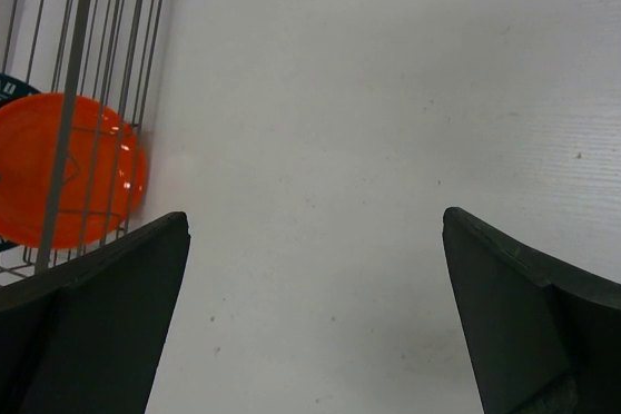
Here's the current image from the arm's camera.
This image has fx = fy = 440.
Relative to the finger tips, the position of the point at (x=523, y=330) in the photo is lower.
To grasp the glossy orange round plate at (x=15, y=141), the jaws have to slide left.
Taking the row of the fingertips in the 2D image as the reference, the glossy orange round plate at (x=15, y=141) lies above it.
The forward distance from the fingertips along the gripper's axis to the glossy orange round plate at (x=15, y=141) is 20 centimeters.
